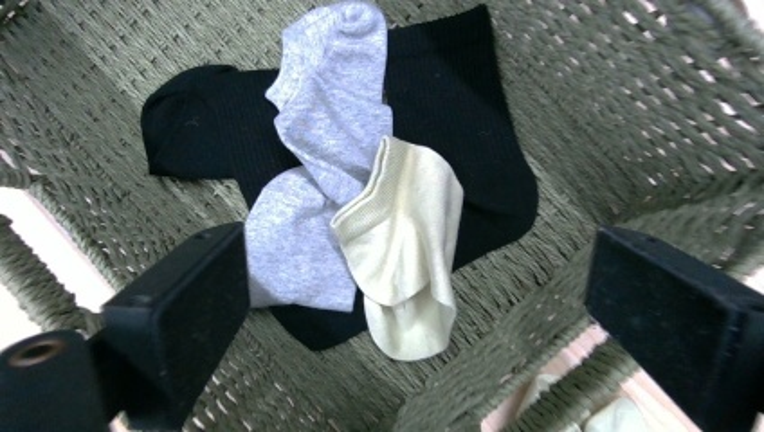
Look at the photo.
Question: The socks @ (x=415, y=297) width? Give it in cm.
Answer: approximately 6.6 cm

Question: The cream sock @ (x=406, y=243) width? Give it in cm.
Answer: approximately 6.7 cm

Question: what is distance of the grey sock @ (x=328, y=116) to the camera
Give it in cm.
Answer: approximately 22.9 cm

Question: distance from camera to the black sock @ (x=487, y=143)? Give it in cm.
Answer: approximately 24.3 cm

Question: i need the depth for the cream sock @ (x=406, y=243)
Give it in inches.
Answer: approximately 8.8 in

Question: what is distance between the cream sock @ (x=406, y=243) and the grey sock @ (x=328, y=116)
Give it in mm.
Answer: approximately 87 mm

